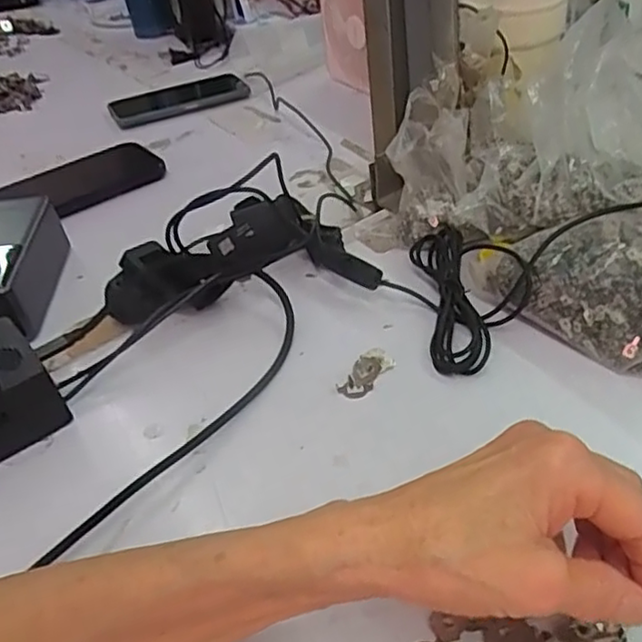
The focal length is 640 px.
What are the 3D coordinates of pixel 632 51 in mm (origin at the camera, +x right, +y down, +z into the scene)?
(221, -191, 441)

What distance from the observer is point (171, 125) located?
30.78 inches

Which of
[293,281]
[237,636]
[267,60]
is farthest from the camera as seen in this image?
[267,60]

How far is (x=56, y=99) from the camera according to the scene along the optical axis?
0.89m

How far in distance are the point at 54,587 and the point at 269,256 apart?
0.30m

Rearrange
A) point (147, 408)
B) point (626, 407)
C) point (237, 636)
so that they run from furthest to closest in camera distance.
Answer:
point (147, 408), point (626, 407), point (237, 636)

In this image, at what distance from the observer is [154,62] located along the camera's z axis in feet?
3.19

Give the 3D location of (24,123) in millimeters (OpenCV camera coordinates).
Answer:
(-374, -250, 863)

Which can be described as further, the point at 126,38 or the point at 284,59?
the point at 126,38

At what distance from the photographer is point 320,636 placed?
281mm

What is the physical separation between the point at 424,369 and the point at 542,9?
33.5cm

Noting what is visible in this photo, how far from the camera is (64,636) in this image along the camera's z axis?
24.2 cm

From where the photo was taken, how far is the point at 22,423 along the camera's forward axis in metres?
0.39

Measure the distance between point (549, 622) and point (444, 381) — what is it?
0.521 ft

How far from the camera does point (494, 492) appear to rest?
22.0cm

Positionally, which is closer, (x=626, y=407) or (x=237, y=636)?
(x=237, y=636)

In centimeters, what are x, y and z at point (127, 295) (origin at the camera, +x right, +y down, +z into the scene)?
(-13.7, -1.7, 47.2)

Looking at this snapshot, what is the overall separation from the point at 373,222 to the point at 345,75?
1.163ft

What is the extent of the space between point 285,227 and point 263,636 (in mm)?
301

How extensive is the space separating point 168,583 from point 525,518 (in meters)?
0.13

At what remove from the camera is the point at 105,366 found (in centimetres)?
42.9

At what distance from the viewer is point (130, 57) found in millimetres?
1021

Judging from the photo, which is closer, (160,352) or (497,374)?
(497,374)
